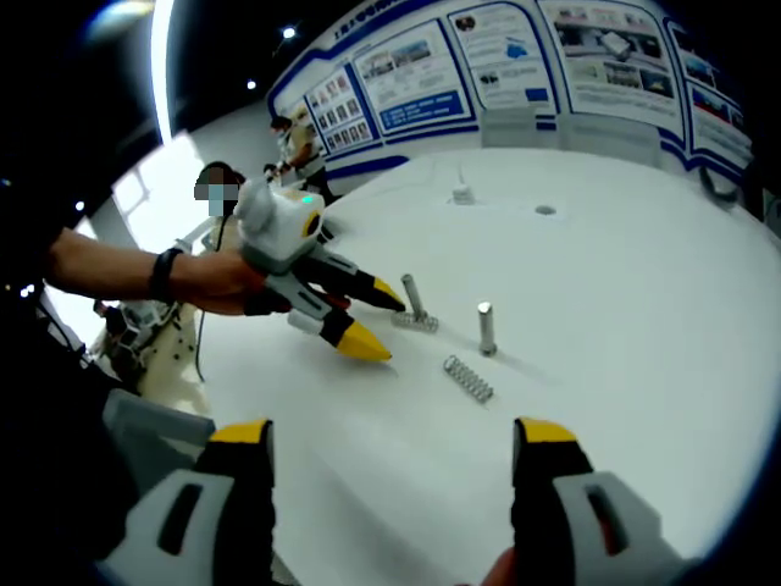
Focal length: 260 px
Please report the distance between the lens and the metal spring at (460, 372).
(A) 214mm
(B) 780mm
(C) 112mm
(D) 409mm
(A) 214mm
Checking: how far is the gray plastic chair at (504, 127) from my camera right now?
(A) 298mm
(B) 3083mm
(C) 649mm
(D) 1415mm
(D) 1415mm
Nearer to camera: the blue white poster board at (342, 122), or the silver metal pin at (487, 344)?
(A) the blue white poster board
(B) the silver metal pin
(B) the silver metal pin
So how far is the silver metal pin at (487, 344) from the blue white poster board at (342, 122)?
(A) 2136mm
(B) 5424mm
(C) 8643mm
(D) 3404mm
(D) 3404mm
